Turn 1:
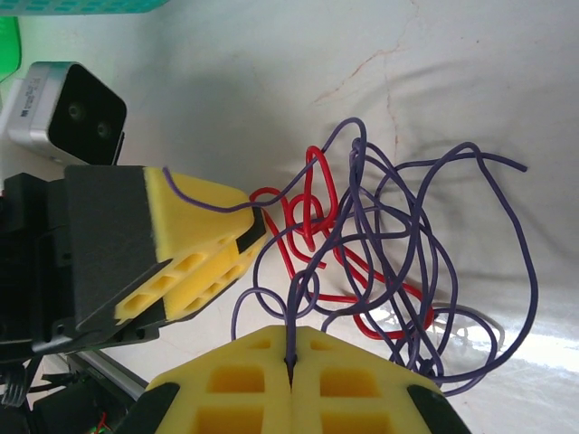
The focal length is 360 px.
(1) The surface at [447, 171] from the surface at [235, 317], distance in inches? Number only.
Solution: 6.2
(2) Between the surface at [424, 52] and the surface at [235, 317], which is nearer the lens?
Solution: surface at [424, 52]
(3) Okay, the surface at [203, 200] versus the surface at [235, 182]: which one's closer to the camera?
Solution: surface at [203, 200]
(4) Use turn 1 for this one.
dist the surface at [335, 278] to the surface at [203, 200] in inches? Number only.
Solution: 3.0
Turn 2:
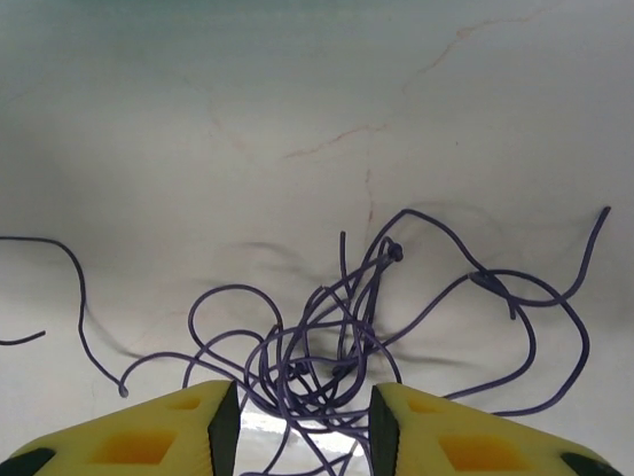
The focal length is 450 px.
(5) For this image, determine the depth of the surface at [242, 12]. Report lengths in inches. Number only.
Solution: 7.8
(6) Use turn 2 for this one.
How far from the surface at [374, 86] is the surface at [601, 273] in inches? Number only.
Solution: 4.2
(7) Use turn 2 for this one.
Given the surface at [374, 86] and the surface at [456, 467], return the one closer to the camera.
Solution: surface at [456, 467]
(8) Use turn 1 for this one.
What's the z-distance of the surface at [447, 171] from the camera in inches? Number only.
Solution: 5.1
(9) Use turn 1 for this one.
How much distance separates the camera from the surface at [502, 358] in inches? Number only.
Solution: 4.9
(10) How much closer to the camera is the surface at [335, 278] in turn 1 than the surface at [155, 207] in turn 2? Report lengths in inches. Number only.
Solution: 1.6
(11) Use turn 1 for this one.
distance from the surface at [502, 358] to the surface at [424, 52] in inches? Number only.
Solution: 4.4
